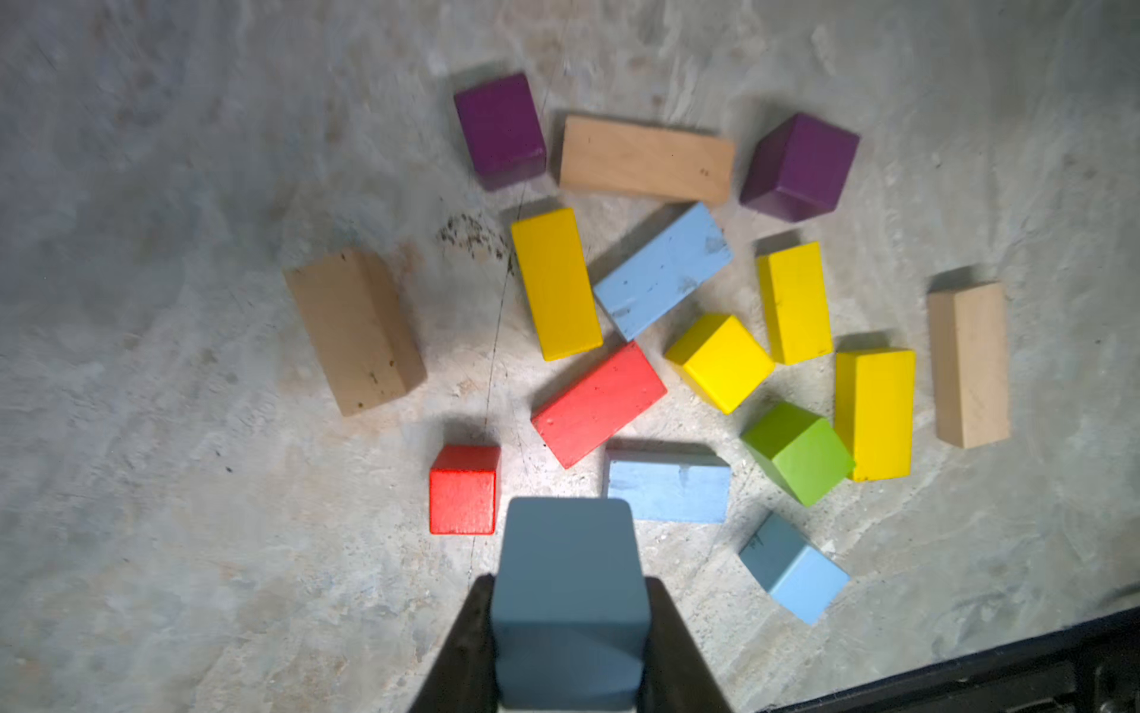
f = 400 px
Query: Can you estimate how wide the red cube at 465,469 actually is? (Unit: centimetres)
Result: Approx. 2.9 centimetres
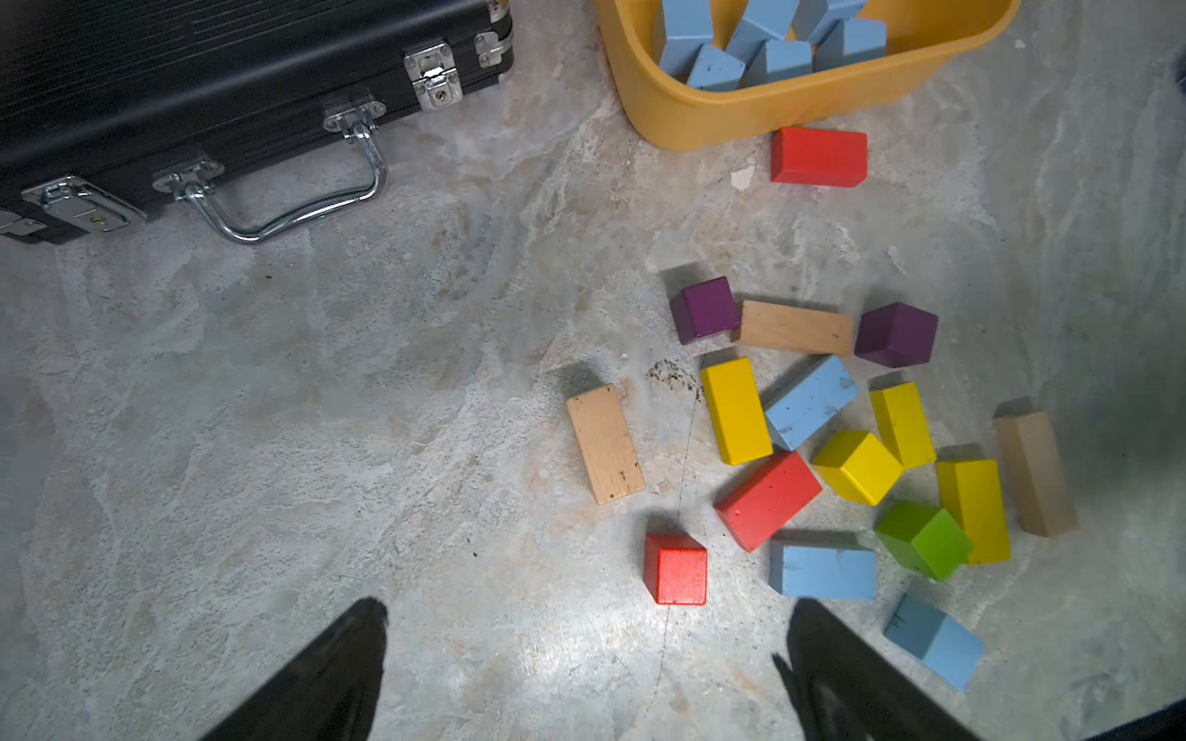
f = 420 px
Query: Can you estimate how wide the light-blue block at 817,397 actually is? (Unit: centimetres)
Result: Approx. 3.1 centimetres
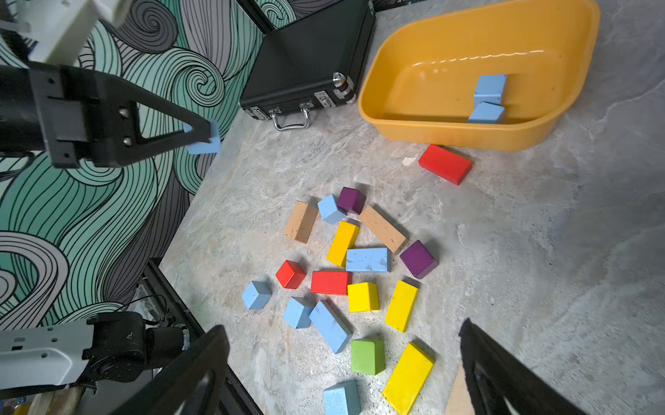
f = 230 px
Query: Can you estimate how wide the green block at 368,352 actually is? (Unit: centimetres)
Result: Approx. 3.8 centimetres
